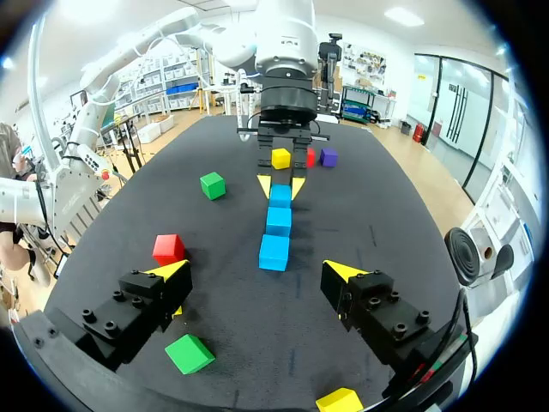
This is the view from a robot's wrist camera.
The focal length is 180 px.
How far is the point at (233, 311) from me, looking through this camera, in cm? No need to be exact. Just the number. 16
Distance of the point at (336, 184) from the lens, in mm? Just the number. 324
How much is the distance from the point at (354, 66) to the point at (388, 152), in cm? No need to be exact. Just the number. 416
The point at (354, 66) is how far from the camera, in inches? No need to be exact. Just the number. 114
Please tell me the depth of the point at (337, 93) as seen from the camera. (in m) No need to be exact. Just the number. 2.96
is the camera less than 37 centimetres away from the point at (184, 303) yes
